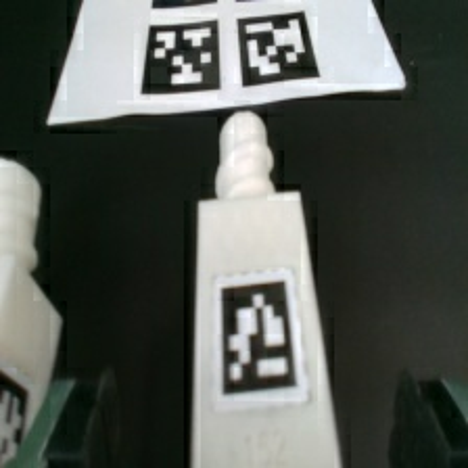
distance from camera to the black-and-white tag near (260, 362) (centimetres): 8.8
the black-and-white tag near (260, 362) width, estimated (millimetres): 23
